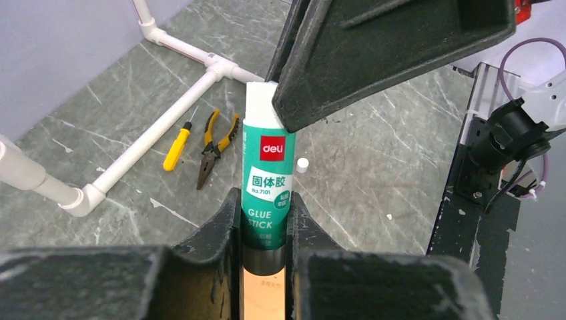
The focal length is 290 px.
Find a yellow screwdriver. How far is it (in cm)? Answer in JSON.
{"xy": [173, 155], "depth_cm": 49.5}
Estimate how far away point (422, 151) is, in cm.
55.6
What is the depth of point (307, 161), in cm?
50.3
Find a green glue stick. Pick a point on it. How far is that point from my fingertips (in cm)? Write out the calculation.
Where the fingertips would meet: pixel (270, 195), depth: about 14.9 cm
Green glue stick: pixel (267, 149), depth: about 10.3 cm
Ahead = object depth - fingertip depth = 10.3 - 14.9 = -4.6 cm
Right of the fingertips: about 0.1 cm
Down from the fingertips: about -2.2 cm
Distance = sqrt(ahead^2 + right^2 + down^2) = sqrt((-4.6)^2 + 0.1^2 + (-2.2)^2) = 5.1 cm
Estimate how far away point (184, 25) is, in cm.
68.5
